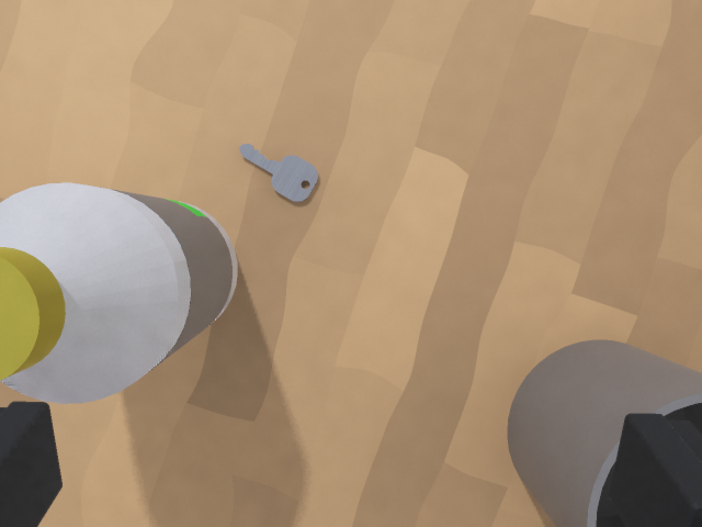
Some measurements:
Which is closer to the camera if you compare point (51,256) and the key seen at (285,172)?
Point (51,256)
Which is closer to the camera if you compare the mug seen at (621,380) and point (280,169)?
The mug seen at (621,380)
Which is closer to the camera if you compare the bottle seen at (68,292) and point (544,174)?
The bottle seen at (68,292)
